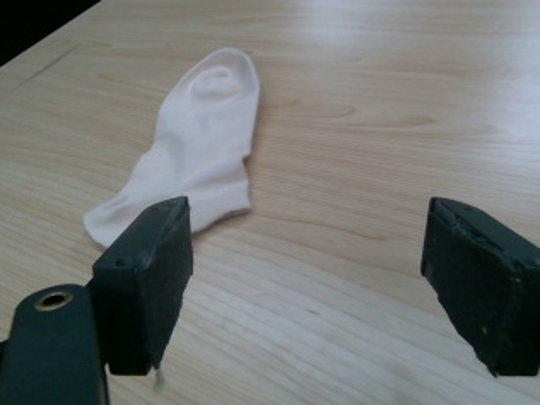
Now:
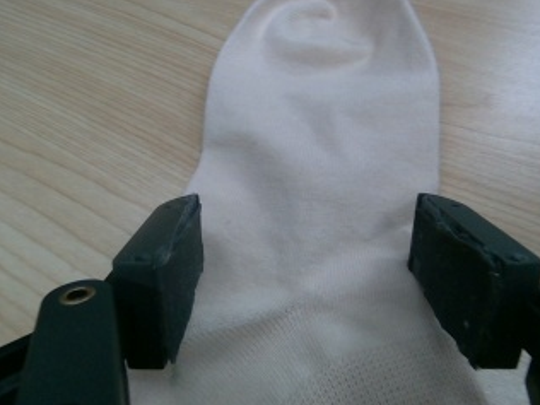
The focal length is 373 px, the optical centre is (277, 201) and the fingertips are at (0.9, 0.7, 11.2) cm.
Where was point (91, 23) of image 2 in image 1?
[106, 96]
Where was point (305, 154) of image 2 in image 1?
[197, 137]
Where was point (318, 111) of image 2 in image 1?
[209, 119]
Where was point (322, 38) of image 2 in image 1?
[219, 86]
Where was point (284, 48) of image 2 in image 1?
[199, 93]
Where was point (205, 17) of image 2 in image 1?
[163, 85]
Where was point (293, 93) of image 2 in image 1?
[199, 113]
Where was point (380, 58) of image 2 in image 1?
[245, 92]
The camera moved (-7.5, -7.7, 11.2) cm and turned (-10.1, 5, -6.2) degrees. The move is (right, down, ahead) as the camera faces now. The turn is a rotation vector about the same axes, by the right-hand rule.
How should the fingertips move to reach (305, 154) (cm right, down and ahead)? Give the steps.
In image 1: (197, 137)
Lens distortion: small
Corrected for the turn = (197, 137) rotated by (10.1, -5, 6.2) degrees = (169, 53)
Parallax in x = 169 - 305 = -136 px
Pixels from centre = 169 - 277 = -108 px
Depth = (focal length × move right - pixels from centre × move ahead) / parallax = (373 × (-7.5) - (-108) × 11.2) / (-136) = (-2797.5 - (-1209.6)) / (-136) = -1587.9 / (-136) = 11.7 cm
Right of the camera = (x - centre x) × depth / focal length = (305 - 277) × 11.7 / 373 = 0.9 cm
Down from the camera = (y - centre y) × depth / focal length = (154 - 201) × 11.7 / 373 = -1.5 cm
Offset = (right, down, depth) - fingertips = (0.9, -1.5, 11.7) - (0.9, 0.7, 11.2) = (0.0, -2.2, 0.5) cm
If I closed now, would that point be between the fingertips? no
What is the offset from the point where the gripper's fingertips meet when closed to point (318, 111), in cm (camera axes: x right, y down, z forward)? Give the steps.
In image 1: (209, 119)
Lens distortion: small
Corrected for the turn = (209, 119) rotated by (10.1, -5, 6.2) degrees = (183, 35)
Parallax in x = 183 - 318 = -135 px
Pixels from centre = 183 - 277 = -94 px
Depth = (focal length × move right - pixels from centre × move ahead) / parallax = (373 × (-7.5) - (-94) × 11.2) / (-135) = (-2797.5 - (-1052.8)) / (-135) = -1744.7 / (-135) = 12.9 cm
Right of the camera = (x - centre x) × depth / focal length = (318 - 277) × 12.9 / 373 = 1.4 cm
Down from the camera = (y - centre y) × depth / focal length = (111 - 201) × 12.9 / 373 = -3.1 cm
Offset = (right, down, depth) - fingertips = (1.4, -3.1, 12.9) - (0.9, 0.7, 11.2) = (0.5, -3.8, 1.7) cm
If I closed now, would that point be between the fingertips? no
